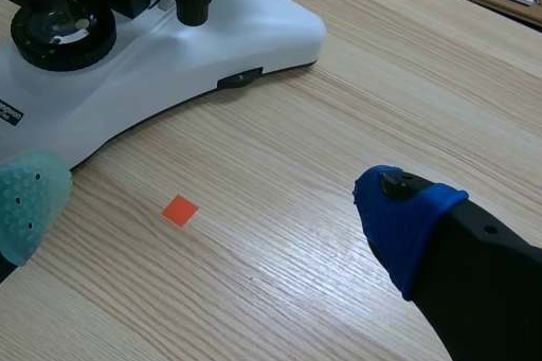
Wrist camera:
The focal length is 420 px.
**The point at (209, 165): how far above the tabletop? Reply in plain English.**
Its height is 0.0 centimetres.

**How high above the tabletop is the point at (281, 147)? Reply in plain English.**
It's 0.0 centimetres up.

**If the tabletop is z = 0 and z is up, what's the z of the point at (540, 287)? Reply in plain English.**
It's 22.0 centimetres up.

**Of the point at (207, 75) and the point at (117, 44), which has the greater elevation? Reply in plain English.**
The point at (117, 44) is higher.

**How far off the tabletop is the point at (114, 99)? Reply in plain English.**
It's 5.4 centimetres up.

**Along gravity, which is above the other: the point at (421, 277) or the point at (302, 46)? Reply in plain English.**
It's the point at (421, 277).

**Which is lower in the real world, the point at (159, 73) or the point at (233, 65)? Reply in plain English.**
It's the point at (233, 65).

